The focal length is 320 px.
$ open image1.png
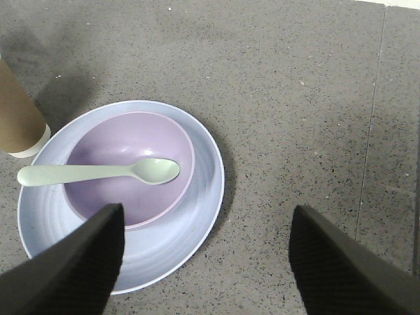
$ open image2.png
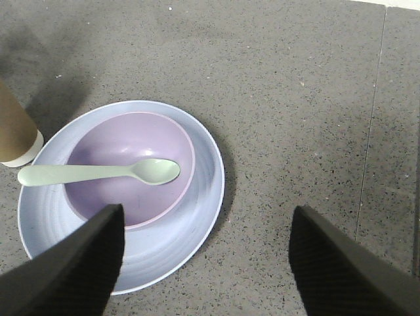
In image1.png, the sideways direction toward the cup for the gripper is left.
